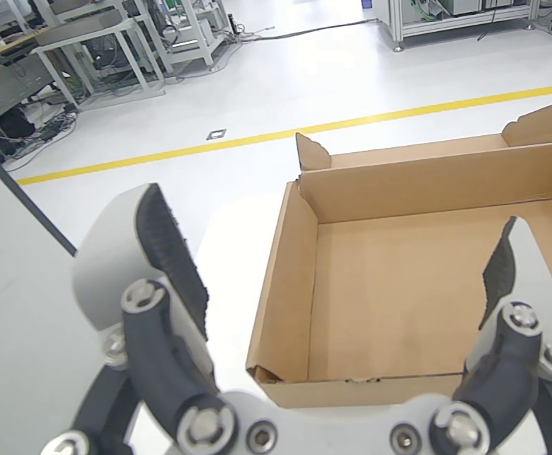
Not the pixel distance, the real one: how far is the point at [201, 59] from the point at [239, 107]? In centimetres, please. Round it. Roughly 154 cm.
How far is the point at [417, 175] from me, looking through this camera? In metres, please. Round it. 0.35 m, roughly.
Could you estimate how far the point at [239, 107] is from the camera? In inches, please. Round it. Somewhere near 103 in.
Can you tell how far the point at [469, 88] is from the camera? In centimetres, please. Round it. The depth is 193 cm.
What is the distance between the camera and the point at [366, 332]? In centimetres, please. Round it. The camera is 29 cm from the point at [366, 332].
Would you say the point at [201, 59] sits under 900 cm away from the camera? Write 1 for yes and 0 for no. 1
